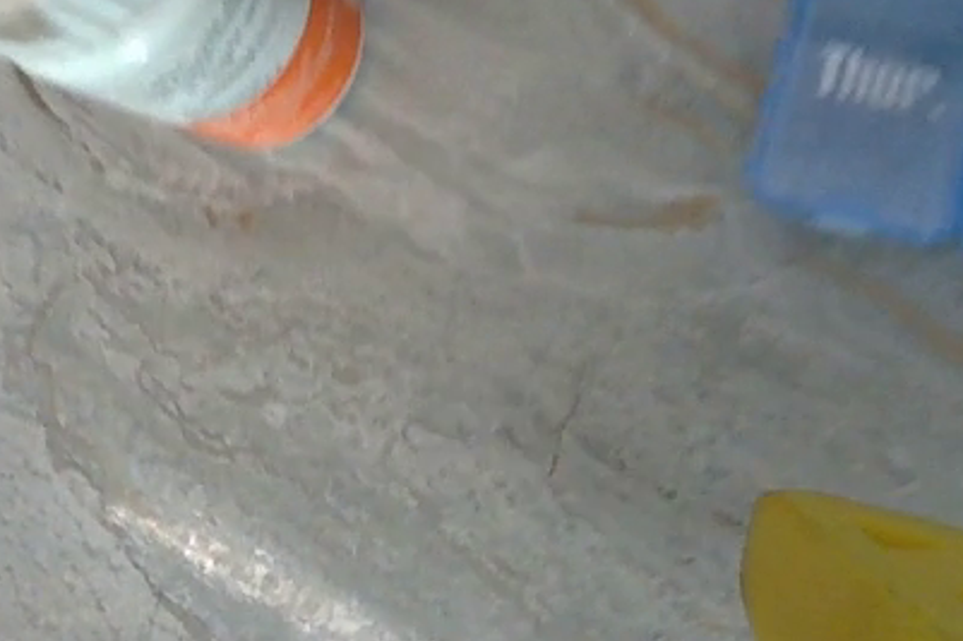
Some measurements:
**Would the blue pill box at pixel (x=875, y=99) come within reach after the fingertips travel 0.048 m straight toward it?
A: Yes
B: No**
B: No

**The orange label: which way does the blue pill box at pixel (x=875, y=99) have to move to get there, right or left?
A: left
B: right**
A: left

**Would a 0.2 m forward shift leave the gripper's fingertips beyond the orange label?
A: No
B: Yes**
B: Yes

